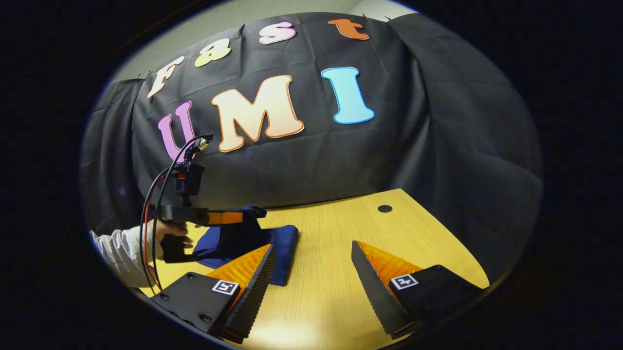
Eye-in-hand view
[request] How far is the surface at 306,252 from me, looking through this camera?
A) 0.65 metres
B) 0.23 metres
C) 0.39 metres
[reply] C)
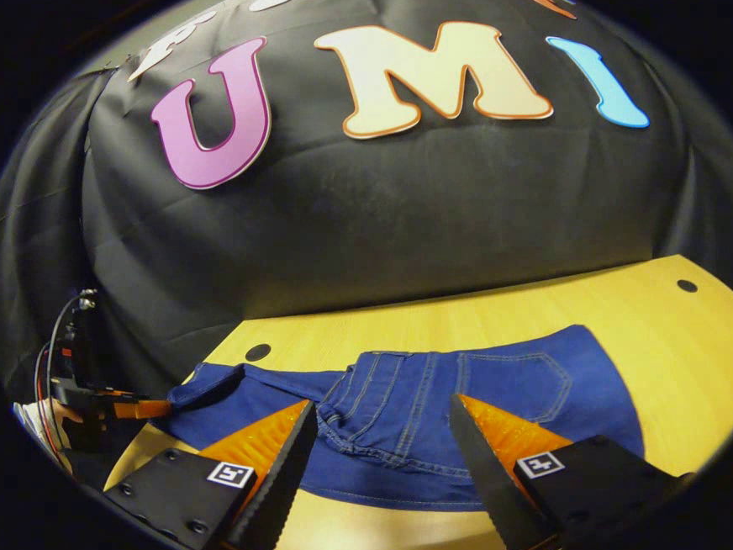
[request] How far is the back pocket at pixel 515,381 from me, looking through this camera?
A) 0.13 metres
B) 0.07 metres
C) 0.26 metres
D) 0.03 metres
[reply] C)
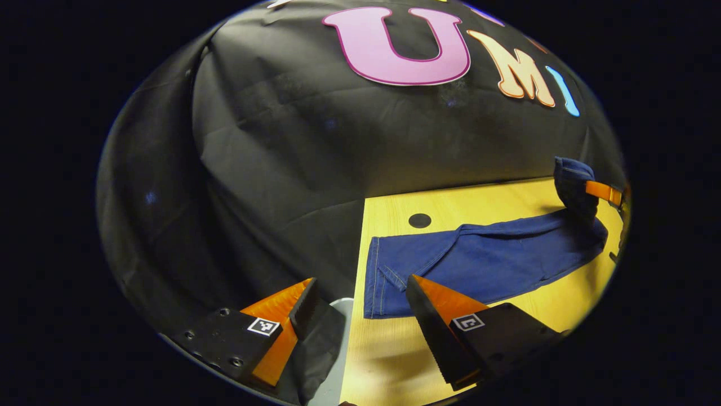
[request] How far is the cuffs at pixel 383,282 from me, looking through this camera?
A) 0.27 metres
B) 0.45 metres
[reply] A)
